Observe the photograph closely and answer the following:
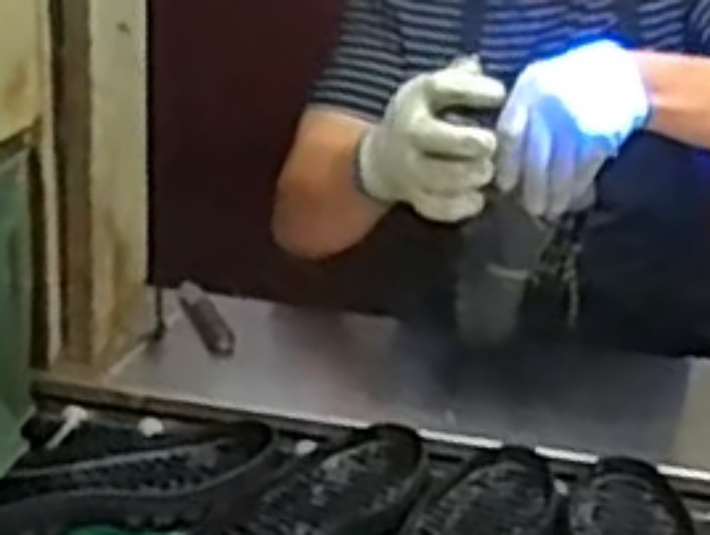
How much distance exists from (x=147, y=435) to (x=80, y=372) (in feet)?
0.304

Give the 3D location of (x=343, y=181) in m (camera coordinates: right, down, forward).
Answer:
(-0.011, -0.082, 1.469)

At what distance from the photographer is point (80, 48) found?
1.261 meters

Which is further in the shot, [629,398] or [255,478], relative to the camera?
[629,398]

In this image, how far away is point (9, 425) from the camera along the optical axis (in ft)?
3.811

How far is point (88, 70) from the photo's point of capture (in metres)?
1.272

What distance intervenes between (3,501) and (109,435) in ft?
0.635

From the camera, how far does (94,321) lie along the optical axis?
4.395 feet

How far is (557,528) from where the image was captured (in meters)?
1.160

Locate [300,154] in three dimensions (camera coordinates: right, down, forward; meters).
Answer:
(-0.052, -0.108, 1.491)

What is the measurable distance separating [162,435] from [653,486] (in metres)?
0.406

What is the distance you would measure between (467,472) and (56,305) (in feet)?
1.238

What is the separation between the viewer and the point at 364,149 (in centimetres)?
136.8

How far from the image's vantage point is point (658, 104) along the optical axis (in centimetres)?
127.0

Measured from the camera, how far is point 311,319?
5.240 ft

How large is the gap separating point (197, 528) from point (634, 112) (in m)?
0.484

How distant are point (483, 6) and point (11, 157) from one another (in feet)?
1.726

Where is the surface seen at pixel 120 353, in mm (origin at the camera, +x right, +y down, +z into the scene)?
(-208, 77, 1368)

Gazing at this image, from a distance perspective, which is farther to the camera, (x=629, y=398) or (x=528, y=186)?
(x=629, y=398)

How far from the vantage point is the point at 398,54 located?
1.529 meters
